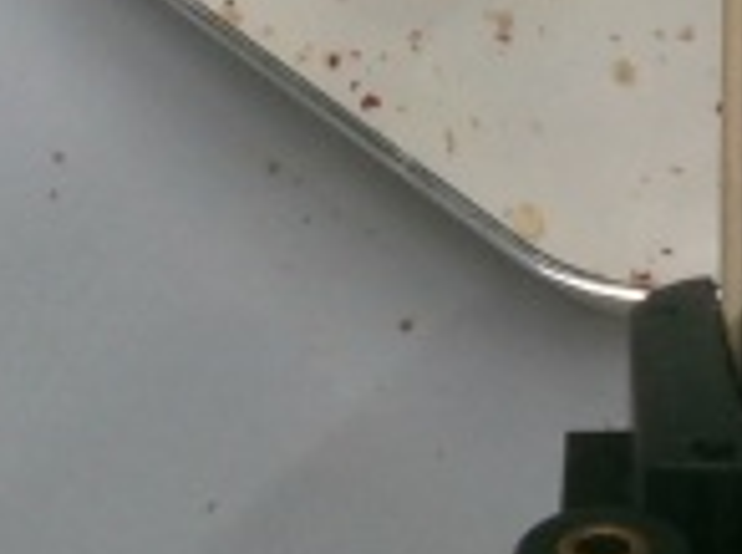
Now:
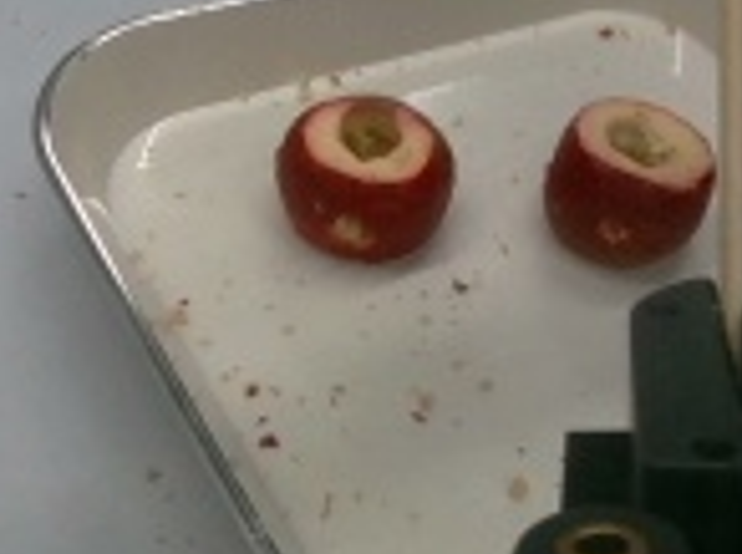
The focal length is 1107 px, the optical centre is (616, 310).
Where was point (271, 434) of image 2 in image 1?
[369, 94]
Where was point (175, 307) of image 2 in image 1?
[223, 9]
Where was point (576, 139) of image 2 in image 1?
out of view
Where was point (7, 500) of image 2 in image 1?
[148, 228]
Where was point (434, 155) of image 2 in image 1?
out of view
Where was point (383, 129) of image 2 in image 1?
out of view
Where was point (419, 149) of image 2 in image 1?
out of view
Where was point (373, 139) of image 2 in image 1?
out of view
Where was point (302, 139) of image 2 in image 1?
out of view
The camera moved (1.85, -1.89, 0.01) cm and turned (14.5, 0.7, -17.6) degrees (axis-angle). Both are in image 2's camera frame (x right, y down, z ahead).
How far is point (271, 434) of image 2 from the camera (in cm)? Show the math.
Same point in image 1: (369, 94)
Lens distortion: small
Without the rotation = (369, 94) rotated by (-14.5, -0.7, 17.6) degrees = (394, 307)
Disparity in y = 307 - 434 = -127 px
Pixels from centre = 307 - 310 = -3 px
Depth = (focal length * move down - pixels from centre * move ahead) / disparity = (1107 * (-1.89) - (-3) * 0.01) / (-127) = (-2092.23 - (-0.03)) / (-127) = -2092.2 / (-127) = 16.5 cm
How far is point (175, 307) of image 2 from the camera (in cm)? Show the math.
Same point in image 1: (223, 9)
Lens distortion: small
Without the rotation = (223, 9) rotated by (-14.5, -0.7, 17.6) degrees = (290, 191)
Disparity in y = 191 - 307 = -116 px
Pixels from centre = 191 - 310 = -119 px
Depth = (focal length * move down - pixels from centre * move ahead) / disparity = (1107 * (-1.89) - (-119) * 0.01) / (-116) = (-2092.23 - (-1.19)) / (-116) = -2091.04 / (-116) = 18.0 cm
